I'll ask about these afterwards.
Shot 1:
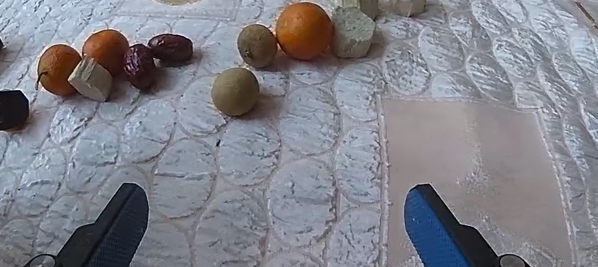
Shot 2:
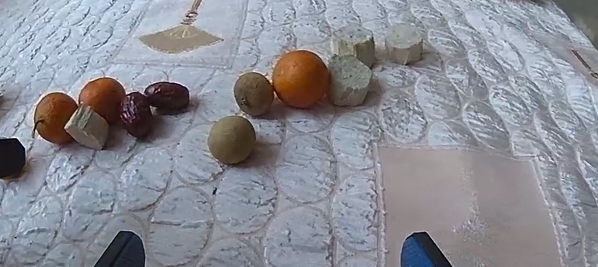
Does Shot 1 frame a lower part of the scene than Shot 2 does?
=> Yes
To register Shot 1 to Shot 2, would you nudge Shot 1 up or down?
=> Down
